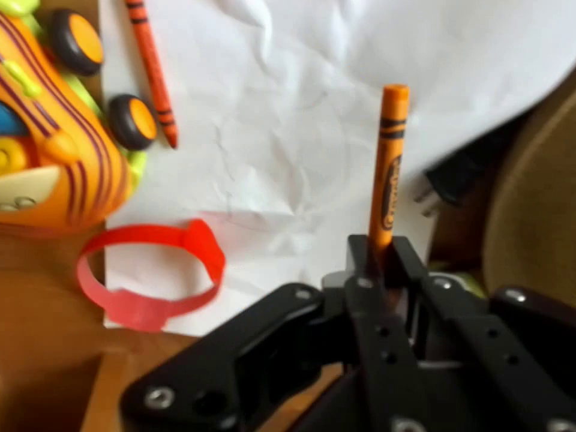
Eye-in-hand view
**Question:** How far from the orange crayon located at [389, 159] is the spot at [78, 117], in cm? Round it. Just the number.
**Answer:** 14

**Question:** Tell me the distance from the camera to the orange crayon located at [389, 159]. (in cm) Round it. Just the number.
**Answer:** 14

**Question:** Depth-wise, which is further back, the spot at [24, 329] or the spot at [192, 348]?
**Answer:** spot at [24, 329]

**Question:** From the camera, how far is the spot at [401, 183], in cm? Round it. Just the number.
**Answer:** 27

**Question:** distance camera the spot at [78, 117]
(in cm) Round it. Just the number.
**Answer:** 19

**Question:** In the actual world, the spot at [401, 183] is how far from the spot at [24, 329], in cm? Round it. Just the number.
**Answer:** 30

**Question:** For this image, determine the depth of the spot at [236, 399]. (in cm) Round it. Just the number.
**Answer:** 9

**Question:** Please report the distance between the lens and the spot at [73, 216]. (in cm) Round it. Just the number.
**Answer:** 21

